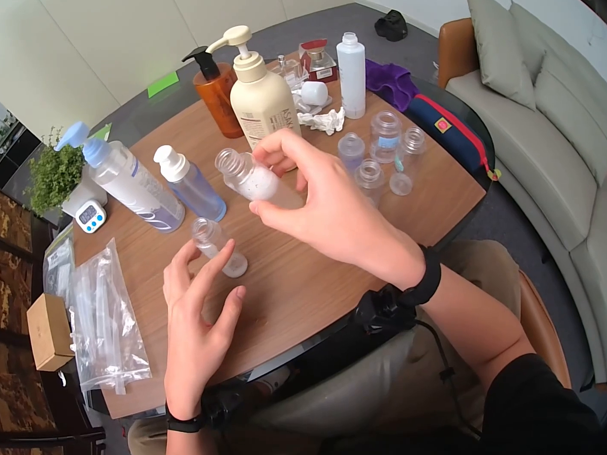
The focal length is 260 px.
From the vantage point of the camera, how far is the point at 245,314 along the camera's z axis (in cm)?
33.8

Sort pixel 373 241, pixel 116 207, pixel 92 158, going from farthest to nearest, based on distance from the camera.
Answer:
1. pixel 116 207
2. pixel 92 158
3. pixel 373 241

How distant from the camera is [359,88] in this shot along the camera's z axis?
40.8cm

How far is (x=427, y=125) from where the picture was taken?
1.421ft

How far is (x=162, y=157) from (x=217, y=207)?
0.422 ft

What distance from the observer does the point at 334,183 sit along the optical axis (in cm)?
21.5

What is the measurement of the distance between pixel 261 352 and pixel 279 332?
1.46 inches

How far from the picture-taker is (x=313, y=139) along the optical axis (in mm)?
446

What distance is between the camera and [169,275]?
275 millimetres

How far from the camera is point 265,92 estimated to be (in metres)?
0.280

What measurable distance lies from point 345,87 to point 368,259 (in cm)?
32.7

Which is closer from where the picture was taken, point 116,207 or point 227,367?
point 227,367

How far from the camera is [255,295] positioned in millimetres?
350

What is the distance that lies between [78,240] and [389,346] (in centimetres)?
77.1

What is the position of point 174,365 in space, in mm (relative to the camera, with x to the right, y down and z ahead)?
(-136, 156, 236)

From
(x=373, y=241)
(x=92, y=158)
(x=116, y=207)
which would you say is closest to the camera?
(x=373, y=241)

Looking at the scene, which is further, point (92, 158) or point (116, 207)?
point (116, 207)

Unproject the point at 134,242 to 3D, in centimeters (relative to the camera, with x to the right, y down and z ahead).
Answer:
(-31.5, 3.0, 42.0)

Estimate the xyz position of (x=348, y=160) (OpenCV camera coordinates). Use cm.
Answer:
(6.1, -8.8, 33.8)

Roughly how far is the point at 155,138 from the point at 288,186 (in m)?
0.412

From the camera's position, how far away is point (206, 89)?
378mm

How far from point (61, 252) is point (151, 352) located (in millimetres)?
423

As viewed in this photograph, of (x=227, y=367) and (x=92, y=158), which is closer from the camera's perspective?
(x=92, y=158)
